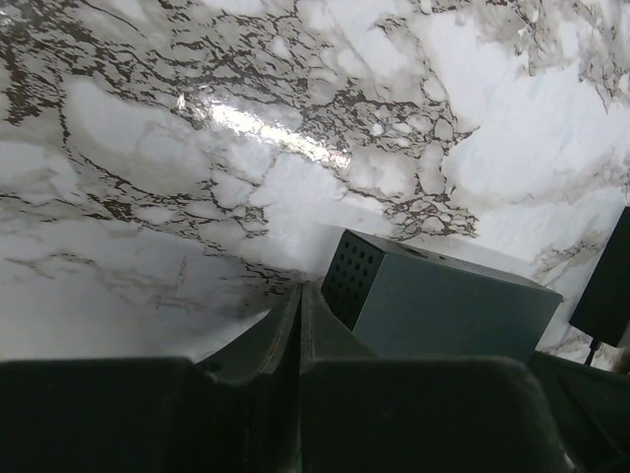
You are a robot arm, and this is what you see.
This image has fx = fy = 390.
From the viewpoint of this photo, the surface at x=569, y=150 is 0.22m away.
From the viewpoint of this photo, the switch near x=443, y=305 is 0.16m away.
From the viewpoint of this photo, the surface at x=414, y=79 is 0.15m away.
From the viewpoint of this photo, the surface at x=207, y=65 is 0.11m away.
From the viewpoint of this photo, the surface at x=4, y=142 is 0.09m away.
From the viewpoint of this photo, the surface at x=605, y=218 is 0.28m away.
